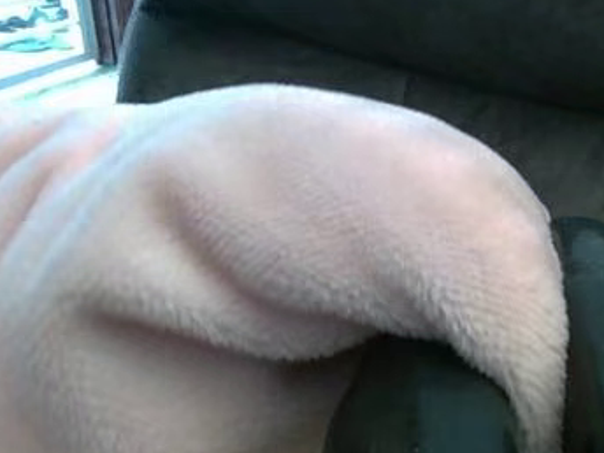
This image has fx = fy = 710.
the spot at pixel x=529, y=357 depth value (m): 0.058
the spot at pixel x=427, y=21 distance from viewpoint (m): 0.475
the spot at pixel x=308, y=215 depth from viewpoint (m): 0.066
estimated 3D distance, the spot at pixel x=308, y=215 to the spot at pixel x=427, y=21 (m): 0.438
